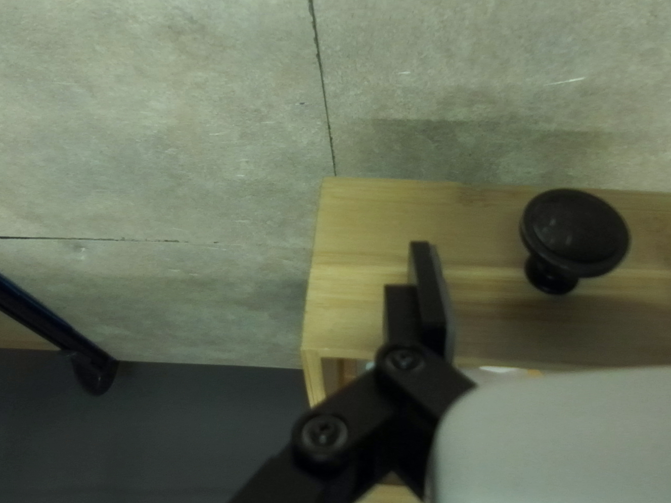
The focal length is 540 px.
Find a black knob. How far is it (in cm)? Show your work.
Position in the image: (574, 233)
Opposite edges: (546, 191), (589, 276)
Size in the image = √((589 − 546)² + (276 − 191)²) = 95 px
Actual size ≈ 2.9 cm
Distance from the camera = focal length × actual size ÷ size in the image = 540 × 2.9 ÷ 95 = 16.5 cm
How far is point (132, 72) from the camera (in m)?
0.26
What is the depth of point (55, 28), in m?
0.24
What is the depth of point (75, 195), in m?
0.35
